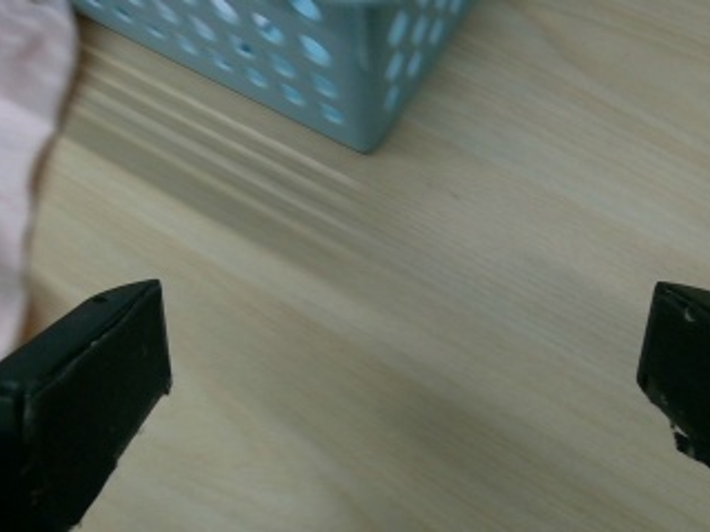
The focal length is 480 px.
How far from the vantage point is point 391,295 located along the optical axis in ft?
0.535

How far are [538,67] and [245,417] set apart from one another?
6.51 inches

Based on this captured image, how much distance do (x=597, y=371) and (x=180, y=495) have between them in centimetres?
13.7

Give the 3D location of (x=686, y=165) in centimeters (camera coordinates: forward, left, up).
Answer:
(16.9, -11.8, 3.6)

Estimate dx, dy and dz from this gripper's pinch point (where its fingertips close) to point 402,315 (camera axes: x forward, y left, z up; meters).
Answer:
(0.049, -0.006, -0.010)

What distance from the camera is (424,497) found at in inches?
5.75

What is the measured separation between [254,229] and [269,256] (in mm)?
12

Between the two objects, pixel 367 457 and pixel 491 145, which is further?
pixel 491 145

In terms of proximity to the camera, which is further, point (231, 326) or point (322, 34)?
point (231, 326)

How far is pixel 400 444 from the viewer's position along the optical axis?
5.92 inches

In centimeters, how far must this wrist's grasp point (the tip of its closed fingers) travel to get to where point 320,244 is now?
6.3

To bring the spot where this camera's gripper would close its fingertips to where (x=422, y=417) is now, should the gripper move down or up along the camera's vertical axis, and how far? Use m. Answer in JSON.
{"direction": "down", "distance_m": 0.042}

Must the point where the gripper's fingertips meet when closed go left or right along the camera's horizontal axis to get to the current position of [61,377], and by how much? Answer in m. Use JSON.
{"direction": "left", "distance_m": 0.046}

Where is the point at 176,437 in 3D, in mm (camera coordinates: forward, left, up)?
(155, 58, -55)

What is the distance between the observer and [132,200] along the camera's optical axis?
0.587 ft

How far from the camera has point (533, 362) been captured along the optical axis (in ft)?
0.506

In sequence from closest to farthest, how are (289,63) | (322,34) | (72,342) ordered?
(72,342) < (322,34) < (289,63)

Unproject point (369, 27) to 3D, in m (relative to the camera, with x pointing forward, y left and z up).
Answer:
(0.114, -0.003, 0.057)

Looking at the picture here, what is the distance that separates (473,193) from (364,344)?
0.066m

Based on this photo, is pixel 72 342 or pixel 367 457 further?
pixel 367 457

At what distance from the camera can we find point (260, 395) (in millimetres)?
157

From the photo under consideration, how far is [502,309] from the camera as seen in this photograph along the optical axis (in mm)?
159

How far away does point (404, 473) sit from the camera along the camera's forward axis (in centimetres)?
14.8

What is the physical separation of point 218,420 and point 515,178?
0.131 metres

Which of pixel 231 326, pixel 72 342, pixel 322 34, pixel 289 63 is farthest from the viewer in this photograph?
pixel 231 326

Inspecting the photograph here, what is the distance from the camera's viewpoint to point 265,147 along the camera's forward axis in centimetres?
18.1

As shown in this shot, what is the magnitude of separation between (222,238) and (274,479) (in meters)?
0.083
